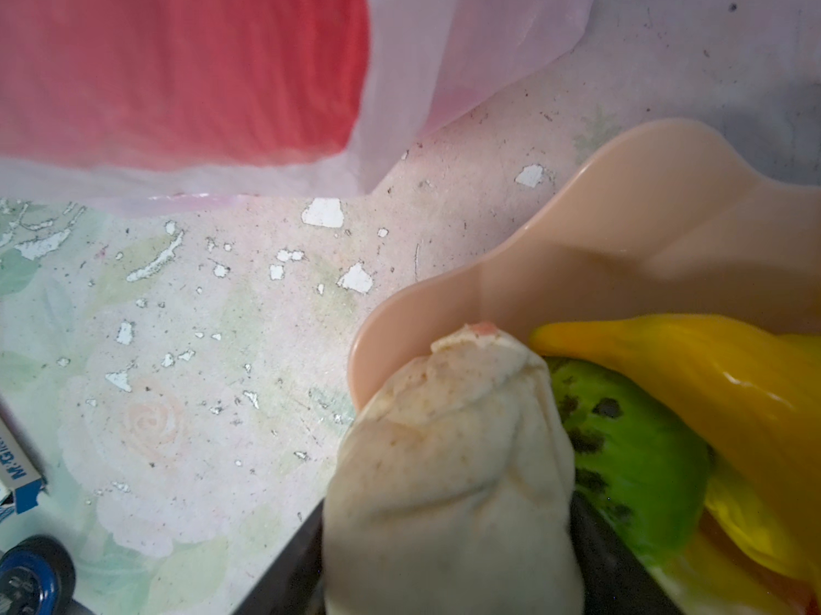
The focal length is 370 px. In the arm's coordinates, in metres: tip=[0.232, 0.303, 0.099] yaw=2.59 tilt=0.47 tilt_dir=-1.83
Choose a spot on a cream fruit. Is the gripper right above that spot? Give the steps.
Cream fruit: pixel (453, 457)
Where the gripper would land: (442, 512)
Offset right in the image ≈ 0.006 m
Offset up in the image ≈ 0.021 m
Image right, in the arm's axes = (cos(yaw), sin(yaw)) = (cos(2.59), sin(2.59)) = (-0.852, 0.524)
Image up, in the arm's axes = (-sin(yaw), cos(yaw)) = (-0.524, -0.852)
Move = offset right × image right + offset up × image up = 0.006 × (-0.852, 0.524) + 0.021 × (-0.524, -0.852) = (-0.016, -0.015) m
Goal = tip + move = (0.232, 0.303) + (-0.016, -0.015) = (0.216, 0.288) m
Length of the move = √((-0.016)² + (-0.015)²) = 0.022 m
Lined up (within 0.02 m)? 0.022 ≥ 0.02, so no
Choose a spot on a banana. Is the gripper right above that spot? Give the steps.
Banana: pixel (739, 401)
Where the gripper would land: (442, 512)
Offset right in the image ≈ 0.071 m
Offset up in the image ≈ 0.028 m
Image right, in the arm's axes = (cos(yaw), sin(yaw)) = (cos(2.59), sin(2.59)) = (-0.852, 0.524)
Image up, in the arm's axes = (-sin(yaw), cos(yaw)) = (-0.524, -0.852)
Move = offset right × image right + offset up × image up = 0.071 × (-0.852, 0.524) + 0.028 × (-0.524, -0.852) = (-0.075, 0.013) m
Goal = tip + move = (0.232, 0.303) + (-0.075, 0.013) = (0.157, 0.316) m
Length of the move = √((-0.075)² + 0.013²) = 0.076 m
Lined up (within 0.02 m)? 0.076 ≥ 0.02, so no
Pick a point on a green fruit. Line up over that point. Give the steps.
Green fruit: pixel (636, 457)
Where the gripper would land: (442, 512)
Offset right in the image ≈ 0.051 m
Offset up in the image ≈ 0.011 m
Image right, in the arm's axes = (cos(yaw), sin(yaw)) = (cos(2.59), sin(2.59)) = (-0.852, 0.524)
Image up, in the arm's axes = (-sin(yaw), cos(yaw)) = (-0.524, -0.852)
Move = offset right × image right + offset up × image up = 0.051 × (-0.852, 0.524) + 0.011 × (-0.524, -0.852) = (-0.049, 0.017) m
Goal = tip + move = (0.232, 0.303) + (-0.049, 0.017) = (0.183, 0.320) m
Length of the move = √((-0.049)² + 0.017²) = 0.052 m
Lined up already (within 0.02 m)? 0.052 ≥ 0.02, so no
